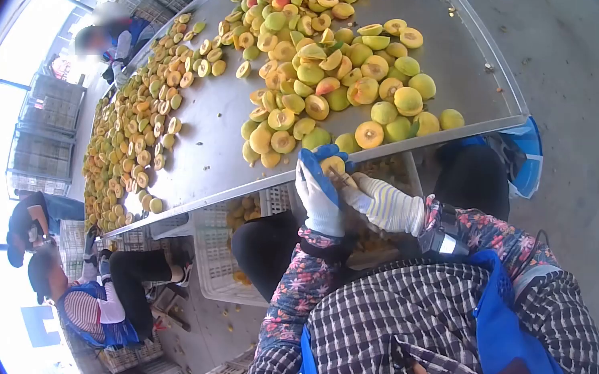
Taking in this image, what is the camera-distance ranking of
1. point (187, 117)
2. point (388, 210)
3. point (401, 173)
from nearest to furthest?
point (388, 210)
point (401, 173)
point (187, 117)

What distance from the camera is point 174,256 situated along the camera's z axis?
120.0 cm

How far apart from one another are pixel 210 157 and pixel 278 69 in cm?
32.2

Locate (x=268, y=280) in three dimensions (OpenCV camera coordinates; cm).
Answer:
(-7.1, 19.9, 50.3)

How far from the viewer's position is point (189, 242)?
1283 mm

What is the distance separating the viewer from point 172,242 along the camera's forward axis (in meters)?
1.24

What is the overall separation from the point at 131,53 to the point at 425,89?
1865 mm

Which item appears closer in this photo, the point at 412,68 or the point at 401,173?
the point at 412,68

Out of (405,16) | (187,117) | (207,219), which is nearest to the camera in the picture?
(405,16)

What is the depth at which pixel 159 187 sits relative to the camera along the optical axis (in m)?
0.83

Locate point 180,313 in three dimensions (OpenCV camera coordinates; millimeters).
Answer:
(-798, 789, 1293)

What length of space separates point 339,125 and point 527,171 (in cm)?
56.6

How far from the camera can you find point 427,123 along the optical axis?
1.396 ft

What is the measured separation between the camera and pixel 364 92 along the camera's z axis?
0.46 m

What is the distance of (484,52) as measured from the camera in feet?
1.29

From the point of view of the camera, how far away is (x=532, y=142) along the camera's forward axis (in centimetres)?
43.7

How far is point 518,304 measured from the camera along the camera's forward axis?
17.4cm

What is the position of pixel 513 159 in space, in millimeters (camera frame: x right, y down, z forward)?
(643, -92, 535)

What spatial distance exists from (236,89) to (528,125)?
2.822ft

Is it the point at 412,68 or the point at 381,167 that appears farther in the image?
the point at 381,167

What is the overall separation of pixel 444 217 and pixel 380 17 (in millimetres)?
576

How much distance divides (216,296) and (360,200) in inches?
28.88

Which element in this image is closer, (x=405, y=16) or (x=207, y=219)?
(x=405, y=16)
